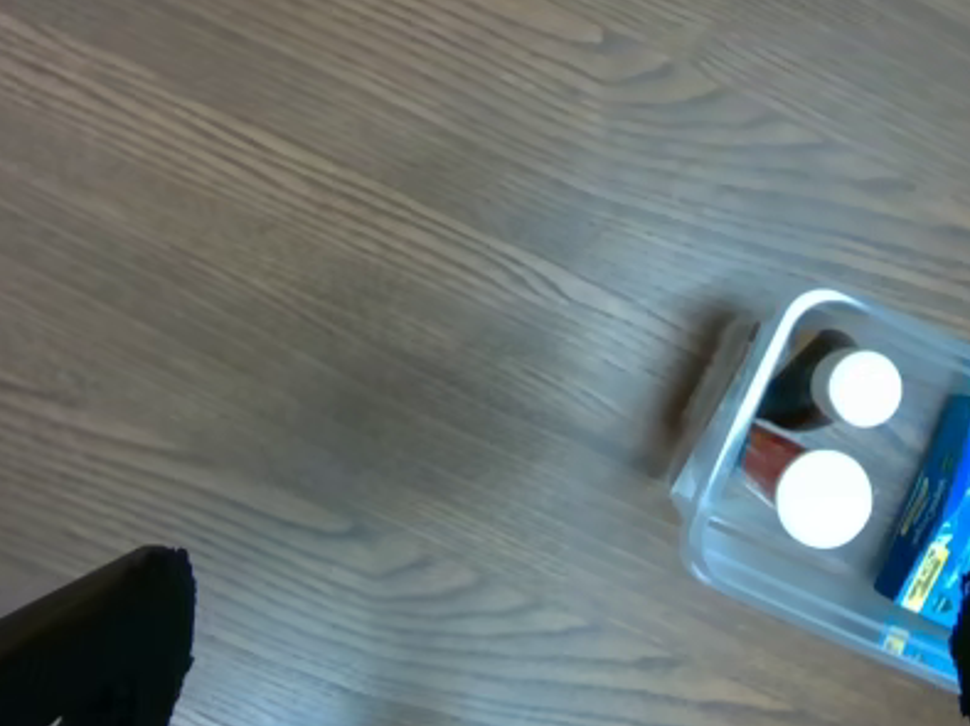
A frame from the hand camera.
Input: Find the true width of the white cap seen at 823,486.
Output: ~34 mm
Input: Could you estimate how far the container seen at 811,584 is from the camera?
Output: ~419 mm
